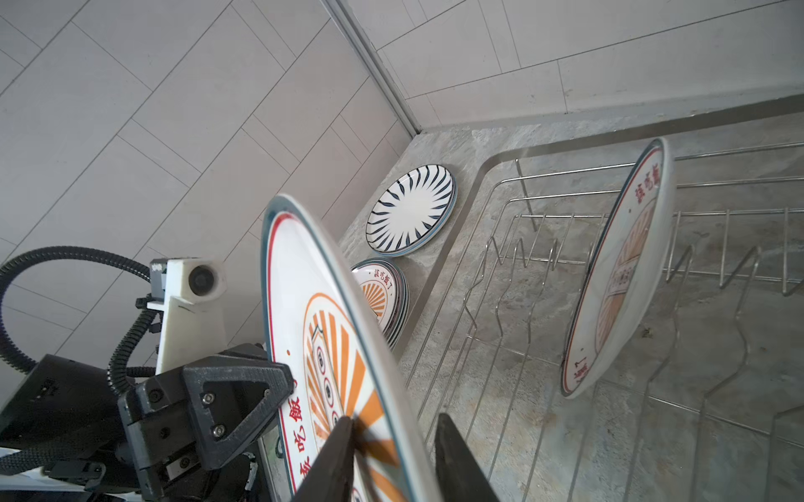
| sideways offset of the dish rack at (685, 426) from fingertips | right by 23.2 centimeters |
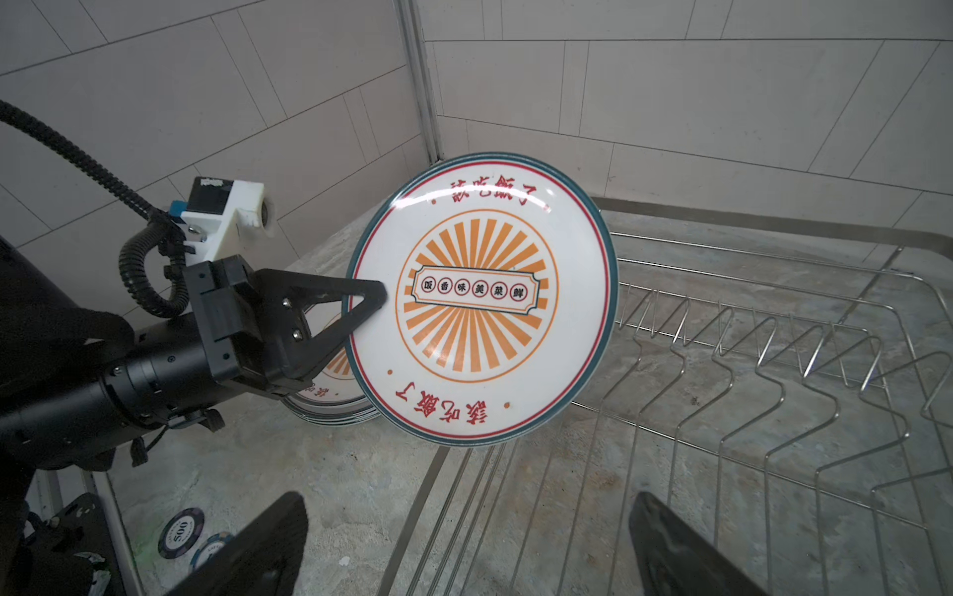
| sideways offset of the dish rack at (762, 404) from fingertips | right by 28.8 centimeters |
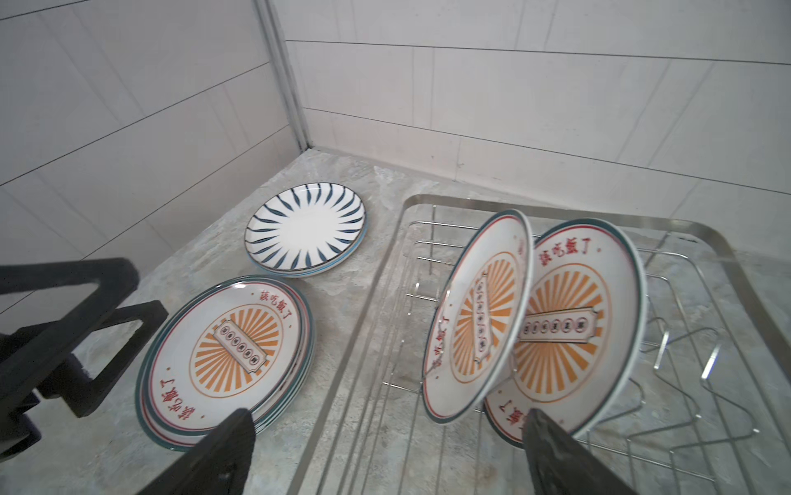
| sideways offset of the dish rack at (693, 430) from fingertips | right by 29.9 centimeters |
